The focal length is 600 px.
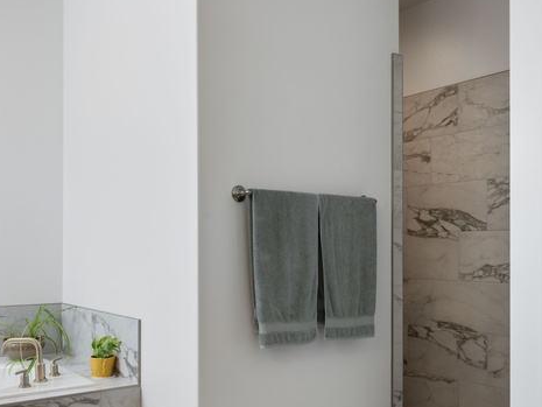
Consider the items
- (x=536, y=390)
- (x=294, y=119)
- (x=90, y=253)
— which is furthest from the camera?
(x=90, y=253)

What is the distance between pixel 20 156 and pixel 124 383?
149 cm

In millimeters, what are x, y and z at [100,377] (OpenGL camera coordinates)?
(-786, -808, -2714)

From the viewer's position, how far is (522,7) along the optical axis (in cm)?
234

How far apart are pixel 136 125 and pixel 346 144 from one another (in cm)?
94

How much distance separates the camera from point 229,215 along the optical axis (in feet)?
7.64

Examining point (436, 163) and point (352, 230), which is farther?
point (436, 163)

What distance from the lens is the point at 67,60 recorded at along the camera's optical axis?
3523 millimetres

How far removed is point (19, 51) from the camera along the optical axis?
3435mm

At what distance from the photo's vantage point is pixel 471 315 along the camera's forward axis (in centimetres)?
329

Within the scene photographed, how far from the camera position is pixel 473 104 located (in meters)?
3.37

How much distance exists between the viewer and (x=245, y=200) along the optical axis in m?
2.37

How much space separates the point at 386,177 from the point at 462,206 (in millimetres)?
765

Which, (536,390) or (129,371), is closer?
(536,390)

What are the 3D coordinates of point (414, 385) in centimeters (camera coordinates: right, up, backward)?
(90, -114, -360)

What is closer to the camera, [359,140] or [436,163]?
[359,140]

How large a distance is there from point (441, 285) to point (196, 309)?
1.82 m

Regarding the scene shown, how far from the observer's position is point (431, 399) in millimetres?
3482

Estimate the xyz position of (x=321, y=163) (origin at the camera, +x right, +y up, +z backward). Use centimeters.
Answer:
(22, 16, -261)

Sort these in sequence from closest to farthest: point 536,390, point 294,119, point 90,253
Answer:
1. point 536,390
2. point 294,119
3. point 90,253

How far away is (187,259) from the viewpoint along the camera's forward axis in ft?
7.50

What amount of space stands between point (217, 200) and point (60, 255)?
1588 mm

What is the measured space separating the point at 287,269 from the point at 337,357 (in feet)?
1.71
